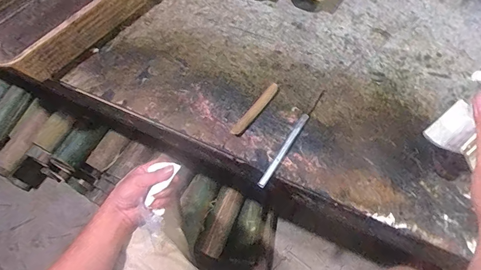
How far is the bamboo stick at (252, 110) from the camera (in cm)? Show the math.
Opposite edges: (277, 84), (233, 134)
Actual size across the line of sight ≈ 13.3 cm
Apparent size = √((277 − 233)² + (134 − 84)²) = 67 px
Focal length ≈ 350 px
Distance = focal length × actual size ÷ apparent size = 350 × 13.3 ÷ 67 = 69.5 cm
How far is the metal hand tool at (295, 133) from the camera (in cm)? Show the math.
Opposite edges: (322, 91), (260, 188)
Actual size across the line of sight ≈ 21.7 cm
Apparent size = √((322 − 260)² + (188 − 91)²) = 115 px
Distance = focal length × actual size ÷ apparent size = 350 × 21.7 ÷ 115 = 66.0 cm
